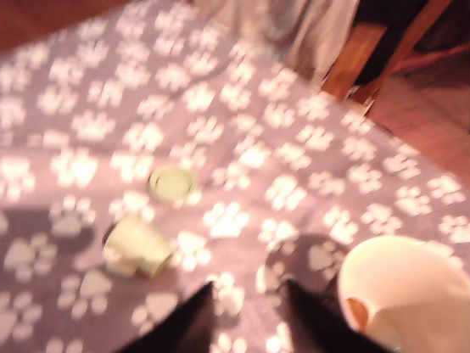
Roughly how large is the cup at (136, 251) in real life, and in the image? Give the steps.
Physical span ~ 4.0 cm
Opposite edges: (112, 230), (159, 270)
Apparent span = sqrt((159 - 112)**2 + (270 - 230)**2) = 62 px
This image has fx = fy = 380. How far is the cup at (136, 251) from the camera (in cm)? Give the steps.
Depth = focal length * physical span / apparent span = 380 * 4.0 / 62 = 24.5 cm
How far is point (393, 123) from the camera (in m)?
1.670
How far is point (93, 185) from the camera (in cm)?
29.7
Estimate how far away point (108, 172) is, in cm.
30.2
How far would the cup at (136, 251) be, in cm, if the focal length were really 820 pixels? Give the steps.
Depth = focal length * physical span / apparent span = 820 * 4.0 / 62 = 52.9 cm
